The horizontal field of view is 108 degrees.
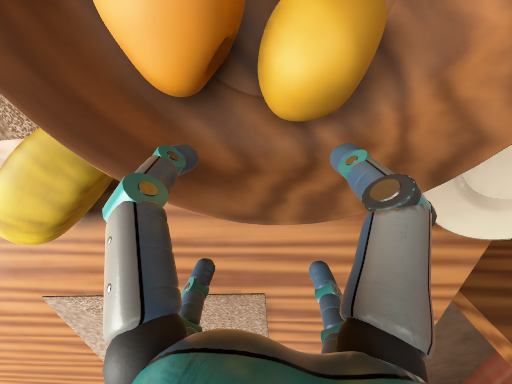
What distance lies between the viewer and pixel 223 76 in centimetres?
16.6

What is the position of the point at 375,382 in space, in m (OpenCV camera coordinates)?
(0.018, 0.029, 0.028)

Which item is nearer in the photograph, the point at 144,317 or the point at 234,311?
the point at 144,317

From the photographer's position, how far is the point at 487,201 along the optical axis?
0.704 ft

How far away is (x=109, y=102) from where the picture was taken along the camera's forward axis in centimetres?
13.5

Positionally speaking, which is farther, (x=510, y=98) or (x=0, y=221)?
(x=0, y=221)

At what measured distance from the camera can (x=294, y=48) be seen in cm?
10.1

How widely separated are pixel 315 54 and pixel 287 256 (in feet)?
0.816

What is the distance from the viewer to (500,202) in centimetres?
21.5

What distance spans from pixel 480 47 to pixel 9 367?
1.089 meters

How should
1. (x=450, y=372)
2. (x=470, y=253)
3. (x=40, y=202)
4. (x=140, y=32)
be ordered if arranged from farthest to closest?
(x=450, y=372), (x=470, y=253), (x=40, y=202), (x=140, y=32)

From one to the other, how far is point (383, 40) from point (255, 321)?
0.439 m

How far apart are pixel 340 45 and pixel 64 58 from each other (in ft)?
0.562

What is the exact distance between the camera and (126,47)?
10.7 cm

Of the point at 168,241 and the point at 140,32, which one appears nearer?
the point at 168,241

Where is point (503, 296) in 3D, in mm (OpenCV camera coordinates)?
(547, 231, 409)

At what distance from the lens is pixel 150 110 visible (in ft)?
0.503

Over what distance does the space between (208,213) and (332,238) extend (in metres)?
0.196

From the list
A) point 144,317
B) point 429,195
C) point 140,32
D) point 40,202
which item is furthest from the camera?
point 429,195

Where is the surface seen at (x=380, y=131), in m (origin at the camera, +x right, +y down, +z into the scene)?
(0.105, -0.051, 0.156)

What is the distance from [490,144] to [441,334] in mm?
2545

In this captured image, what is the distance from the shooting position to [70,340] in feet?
1.398

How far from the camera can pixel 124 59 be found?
144 millimetres
